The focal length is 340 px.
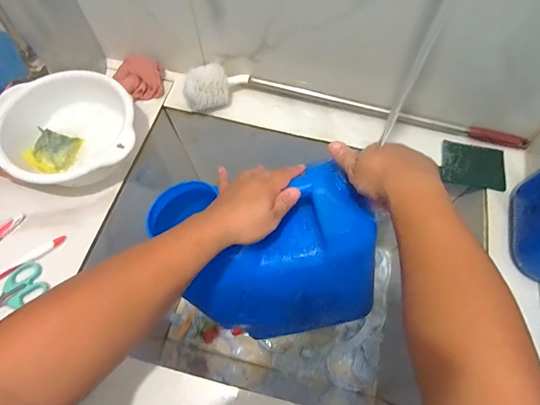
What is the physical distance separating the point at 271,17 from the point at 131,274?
16.54 inches

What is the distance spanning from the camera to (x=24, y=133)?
57.2cm

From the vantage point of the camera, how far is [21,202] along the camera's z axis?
0.562 meters

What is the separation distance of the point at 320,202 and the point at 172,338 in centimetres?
59.9

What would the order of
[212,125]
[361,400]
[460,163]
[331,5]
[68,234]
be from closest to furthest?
1. [331,5]
2. [68,234]
3. [460,163]
4. [212,125]
5. [361,400]

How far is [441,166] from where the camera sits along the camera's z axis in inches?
22.90

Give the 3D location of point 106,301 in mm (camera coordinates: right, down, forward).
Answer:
(-138, 83, 290)

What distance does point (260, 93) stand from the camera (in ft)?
2.101

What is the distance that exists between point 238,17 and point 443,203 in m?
0.423

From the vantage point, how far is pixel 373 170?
1.275ft

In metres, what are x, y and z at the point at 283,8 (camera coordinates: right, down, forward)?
(0.020, -0.282, 0.496)

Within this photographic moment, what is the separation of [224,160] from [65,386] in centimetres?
49.5

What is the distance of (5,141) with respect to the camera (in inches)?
21.96

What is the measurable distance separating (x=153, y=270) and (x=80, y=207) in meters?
0.312

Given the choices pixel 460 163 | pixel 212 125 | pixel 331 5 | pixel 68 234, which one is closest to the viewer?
pixel 331 5

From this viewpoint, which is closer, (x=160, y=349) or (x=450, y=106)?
(x=450, y=106)

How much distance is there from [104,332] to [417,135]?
0.562 metres

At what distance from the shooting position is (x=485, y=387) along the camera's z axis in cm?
21.3

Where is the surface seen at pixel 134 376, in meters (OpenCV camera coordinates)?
(-0.176, 0.226, 0.448)

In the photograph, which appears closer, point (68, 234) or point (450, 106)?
point (68, 234)

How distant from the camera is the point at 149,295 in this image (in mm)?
315

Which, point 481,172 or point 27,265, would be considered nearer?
point 27,265

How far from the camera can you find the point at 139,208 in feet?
2.005
